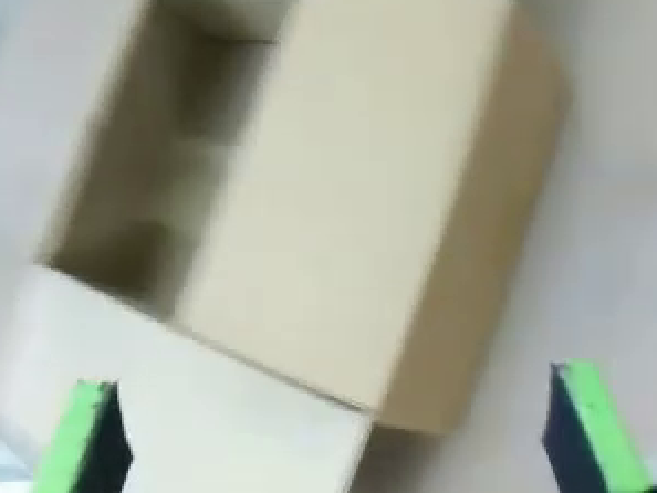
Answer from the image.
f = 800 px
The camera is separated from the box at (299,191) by 43.8 cm.
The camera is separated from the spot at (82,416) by 12.6 cm.
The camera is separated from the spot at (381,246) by 41.8 cm.
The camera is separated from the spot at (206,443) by 47.0 cm.
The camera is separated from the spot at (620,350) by 44.0 cm.
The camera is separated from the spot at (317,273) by 42.7 cm.
